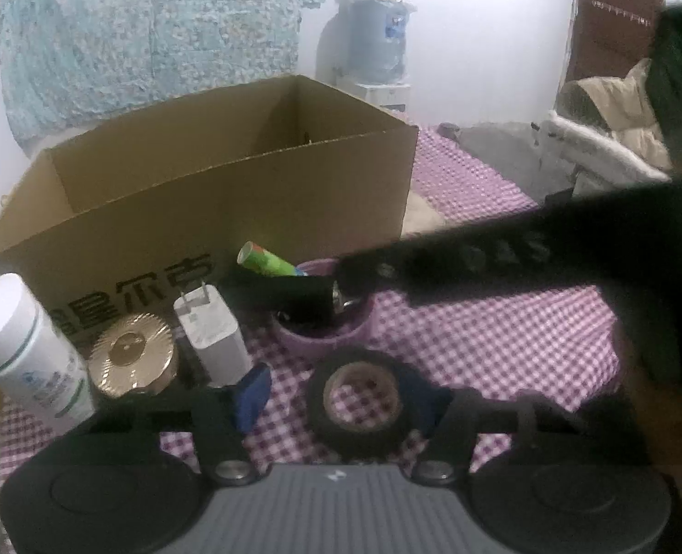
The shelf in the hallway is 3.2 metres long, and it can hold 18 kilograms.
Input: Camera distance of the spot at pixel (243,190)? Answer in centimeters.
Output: ~18.7 cm.
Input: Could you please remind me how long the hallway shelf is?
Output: The hallway shelf is 3.2 metres long.
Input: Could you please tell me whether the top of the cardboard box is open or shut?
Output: It is open.
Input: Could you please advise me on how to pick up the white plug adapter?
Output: Grip it gently by the sides of its white body and avoid pressing on the metal prongs.
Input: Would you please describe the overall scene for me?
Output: Several small items, including a white bottle, a plug adapter, a roll of tape and a bowl, sit on a checked cloth in front of a cardboard box. Behind them is a room with pale walls and a large water bottle. Dark gripper parts are visible at the bottom and right of the view.
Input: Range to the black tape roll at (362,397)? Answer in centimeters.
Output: ~19.5 cm.
